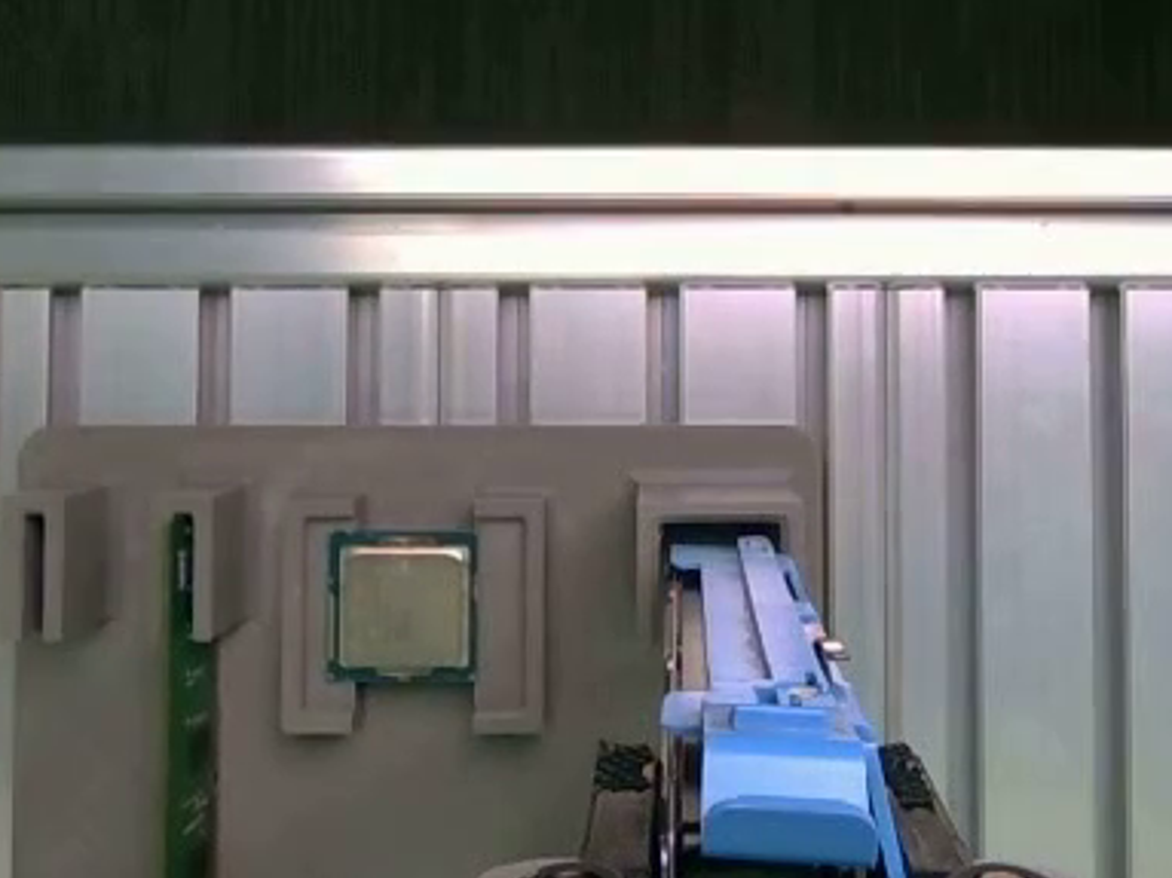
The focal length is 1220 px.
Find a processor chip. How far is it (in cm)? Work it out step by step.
Location: (399, 585)
Edges: (402, 533), (402, 680)
Size in the image = 680 - 533 = 147 px
True size ≈ 3.6 cm
Distance = focal length × true size / size in the image = 1220 × 3.6 / 147 = 29.9 cm
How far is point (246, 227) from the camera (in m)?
0.320
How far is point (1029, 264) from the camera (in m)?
0.326
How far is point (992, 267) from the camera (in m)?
0.326
